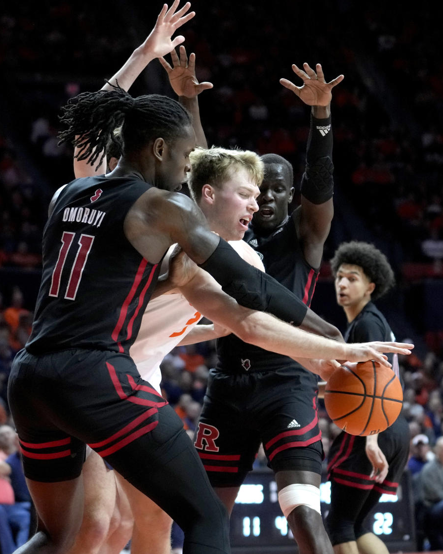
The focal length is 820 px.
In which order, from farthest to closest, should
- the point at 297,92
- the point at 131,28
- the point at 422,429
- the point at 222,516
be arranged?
the point at 131,28
the point at 422,429
the point at 297,92
the point at 222,516

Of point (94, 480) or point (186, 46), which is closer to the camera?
point (94, 480)

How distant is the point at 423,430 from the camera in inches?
430

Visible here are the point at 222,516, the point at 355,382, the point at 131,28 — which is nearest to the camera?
the point at 222,516

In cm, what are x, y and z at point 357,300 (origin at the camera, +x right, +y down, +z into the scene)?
(91, 16, 554)

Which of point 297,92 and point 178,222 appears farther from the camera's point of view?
point 297,92

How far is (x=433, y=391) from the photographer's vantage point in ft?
42.2

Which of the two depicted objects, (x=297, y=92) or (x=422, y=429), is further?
(x=422, y=429)

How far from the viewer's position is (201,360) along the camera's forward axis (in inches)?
514

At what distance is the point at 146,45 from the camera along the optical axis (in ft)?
14.1

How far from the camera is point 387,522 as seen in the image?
336 inches

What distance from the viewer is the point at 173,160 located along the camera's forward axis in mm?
3138

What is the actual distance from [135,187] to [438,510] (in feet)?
23.7

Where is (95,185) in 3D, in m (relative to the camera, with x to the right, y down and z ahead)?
(-0.47, -0.34, 3.05)

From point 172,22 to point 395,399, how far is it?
230 cm

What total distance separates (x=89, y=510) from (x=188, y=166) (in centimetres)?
180

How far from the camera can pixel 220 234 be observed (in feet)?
12.5

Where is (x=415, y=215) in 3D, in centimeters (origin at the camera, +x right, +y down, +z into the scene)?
(411, -131, 1744)

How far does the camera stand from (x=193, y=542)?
9.20ft

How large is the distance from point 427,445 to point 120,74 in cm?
721

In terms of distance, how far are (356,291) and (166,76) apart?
40.7 feet

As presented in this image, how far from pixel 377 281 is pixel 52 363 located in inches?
127

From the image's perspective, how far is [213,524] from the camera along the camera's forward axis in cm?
284
